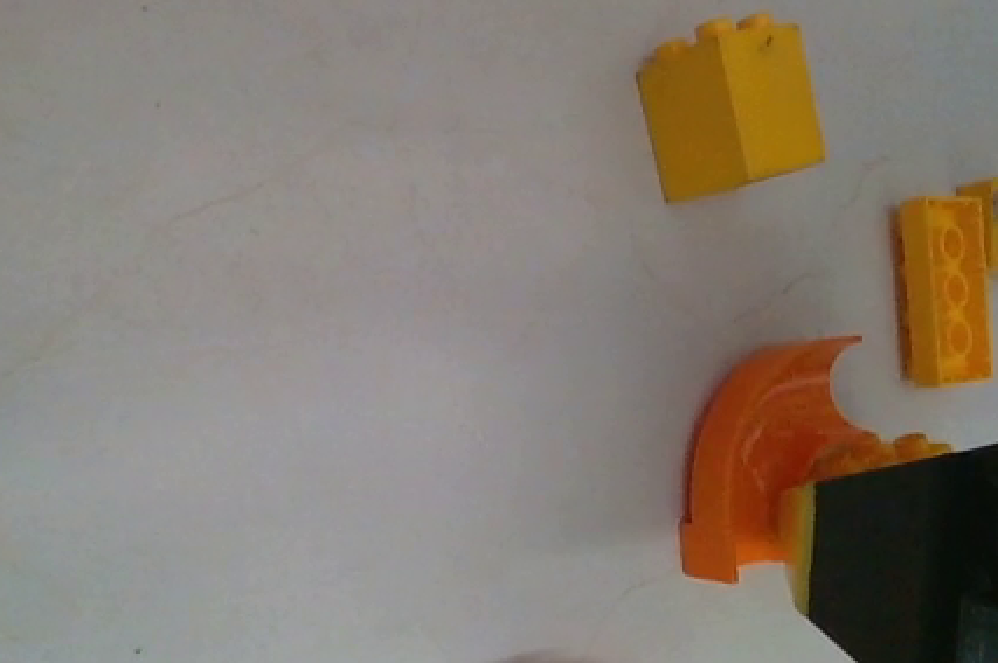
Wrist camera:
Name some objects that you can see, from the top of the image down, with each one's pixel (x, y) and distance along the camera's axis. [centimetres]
- yellow toy block: [730, 108]; 23.7 cm
- yellow toy block: [945, 327]; 30.9 cm

